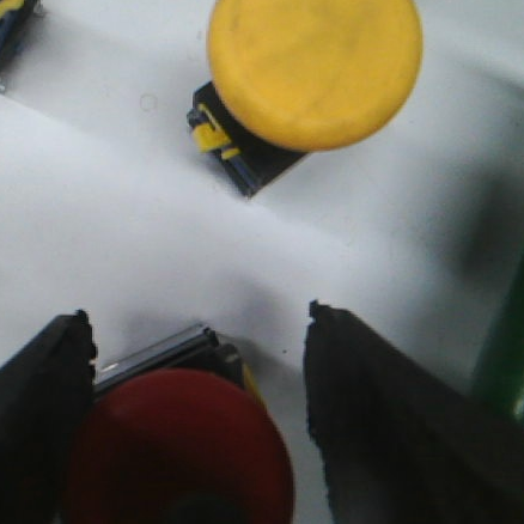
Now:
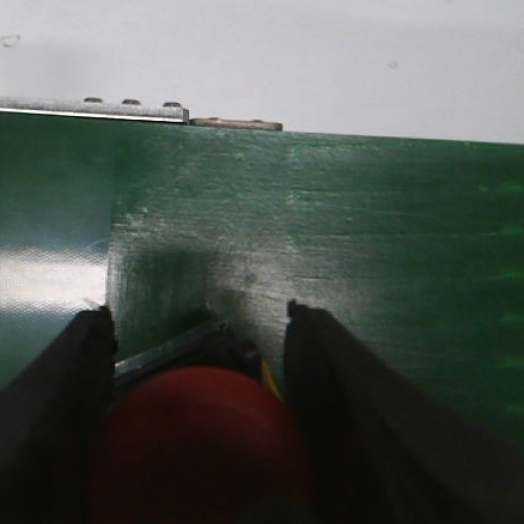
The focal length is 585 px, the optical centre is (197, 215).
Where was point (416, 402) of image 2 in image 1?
on the gripper
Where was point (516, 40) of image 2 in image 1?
out of view
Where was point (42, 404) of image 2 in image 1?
on the gripper
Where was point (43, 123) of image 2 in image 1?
out of view
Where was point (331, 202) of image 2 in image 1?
out of view
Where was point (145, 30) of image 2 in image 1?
out of view
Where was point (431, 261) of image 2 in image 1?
out of view
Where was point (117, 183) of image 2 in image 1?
out of view
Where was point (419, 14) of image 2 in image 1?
out of view
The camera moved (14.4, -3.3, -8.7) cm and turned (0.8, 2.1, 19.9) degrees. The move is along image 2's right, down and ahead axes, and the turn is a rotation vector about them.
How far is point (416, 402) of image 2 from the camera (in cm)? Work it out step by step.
In image 1: it moves with the camera, so can't triangulate
Depth ≈ 8.3 cm
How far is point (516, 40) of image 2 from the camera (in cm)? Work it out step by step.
In image 1: out of view, so can't triangulate
Depth ≈ 28.2 cm
